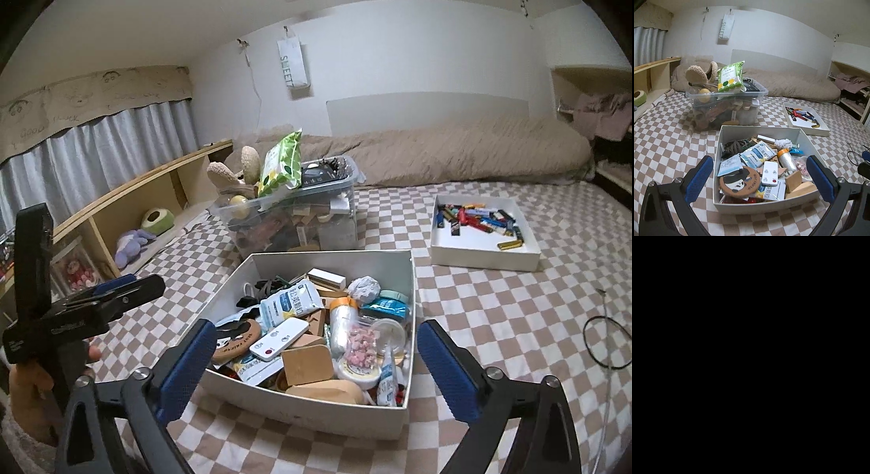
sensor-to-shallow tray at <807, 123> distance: 688 mm.
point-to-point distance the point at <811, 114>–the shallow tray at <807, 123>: 161 mm.
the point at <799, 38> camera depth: 1038 mm.
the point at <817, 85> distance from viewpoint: 1112 mm.
